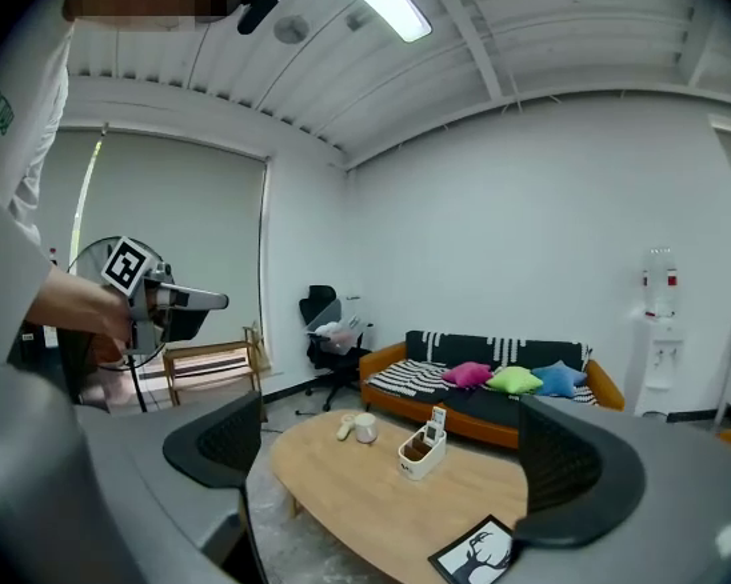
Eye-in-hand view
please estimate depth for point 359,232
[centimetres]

approx. 244 centimetres

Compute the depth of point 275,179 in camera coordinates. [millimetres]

approx. 1859 millimetres

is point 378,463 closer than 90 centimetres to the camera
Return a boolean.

true

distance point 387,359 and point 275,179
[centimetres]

approx. 207 centimetres

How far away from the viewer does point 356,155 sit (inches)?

approx. 90 inches

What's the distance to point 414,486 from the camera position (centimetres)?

approx. 45 centimetres

